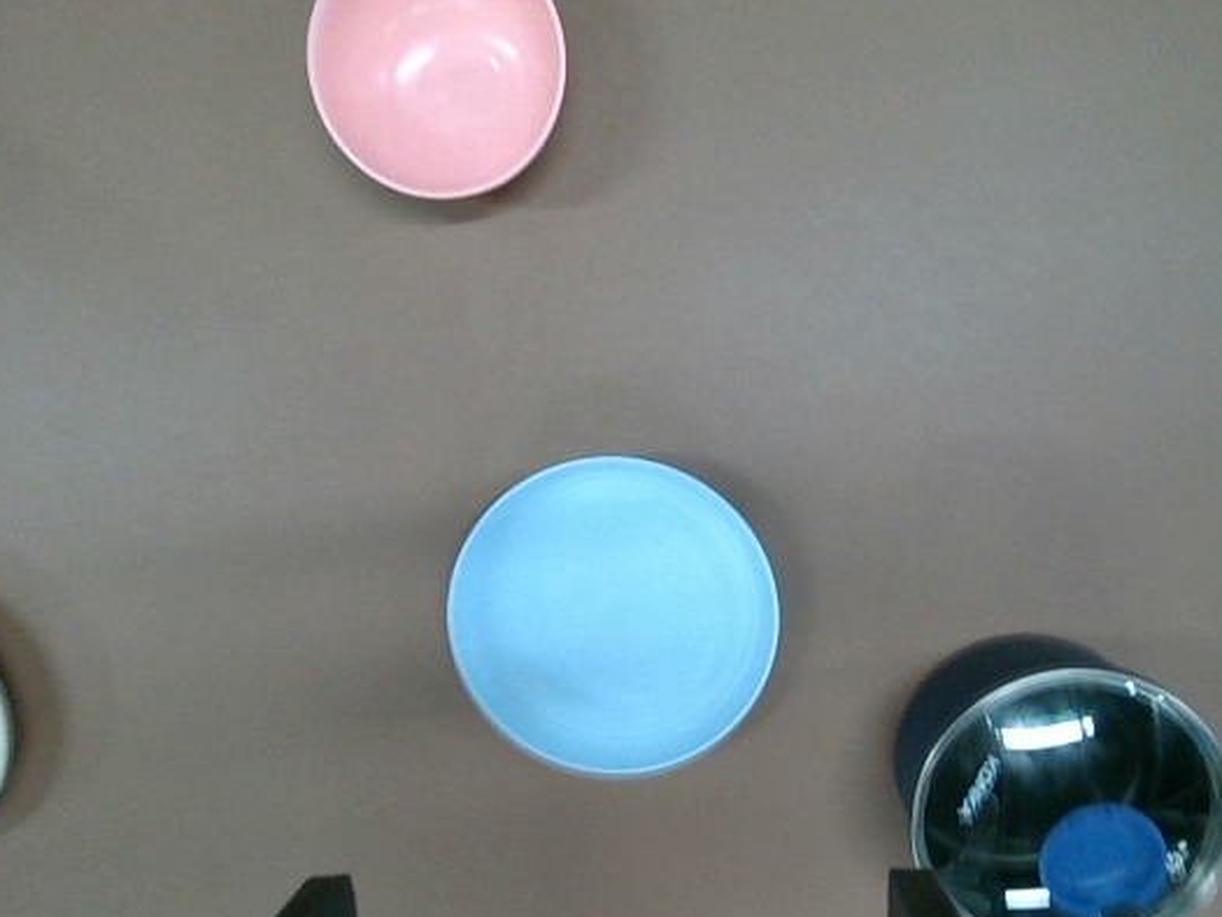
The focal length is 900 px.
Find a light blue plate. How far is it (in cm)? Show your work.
Location: (613, 589)
Endpoints: (465, 542), (759, 689)
Size in pixels = sqrt((759 - 465)^2 + (689 - 542)^2) = 329 px
Real size: about 19.8 cm
Distance from the camera = focal length * real size / size in pixels = 900 * 19.8 / 329 = 54.2 cm
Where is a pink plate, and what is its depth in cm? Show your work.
Location: (436, 91)
Endpoints: (315, 98), (559, 98)
Size in pixels = 559 - 315 = 244 px
Real size: about 13.0 cm
Distance from the camera = focal length * real size / size in pixels = 900 * 13.0 / 244 = 48.0 cm
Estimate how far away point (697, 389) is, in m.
0.539
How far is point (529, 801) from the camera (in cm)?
59.1
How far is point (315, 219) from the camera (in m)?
0.534
